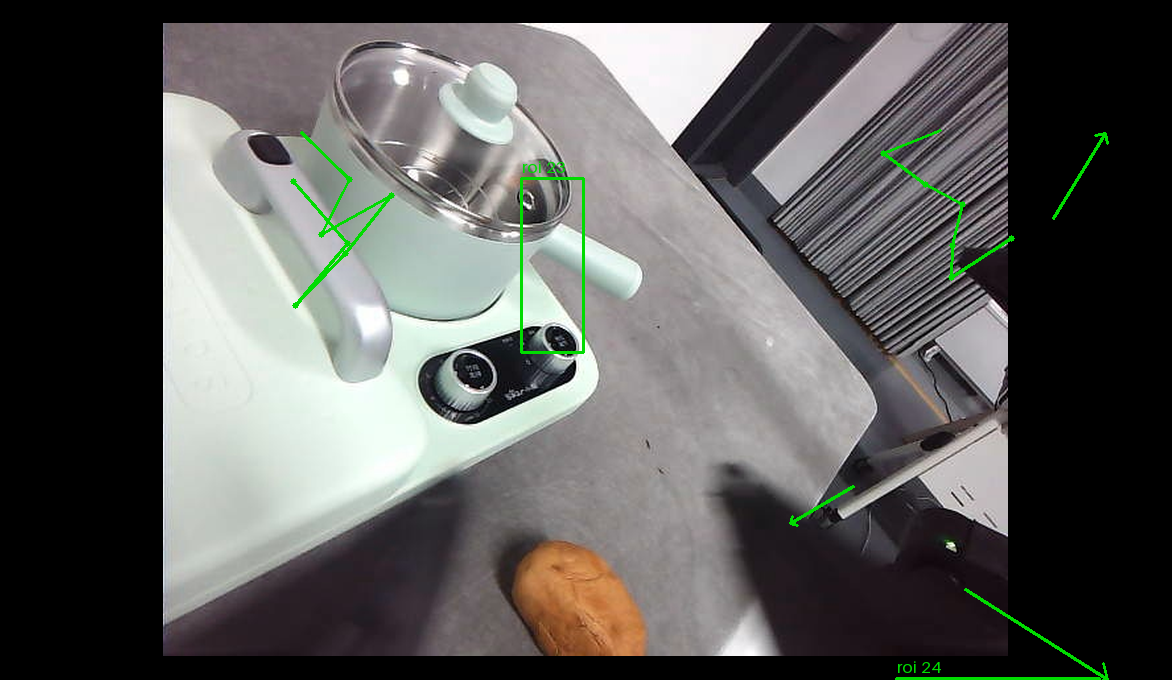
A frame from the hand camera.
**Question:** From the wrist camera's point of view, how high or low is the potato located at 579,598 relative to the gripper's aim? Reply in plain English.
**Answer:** Around 20 cm down, I think.

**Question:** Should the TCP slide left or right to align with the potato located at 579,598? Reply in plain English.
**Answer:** The potato located at 579,598? left.

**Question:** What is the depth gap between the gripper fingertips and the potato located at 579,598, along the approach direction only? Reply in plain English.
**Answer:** 18 cm along the approach axis.

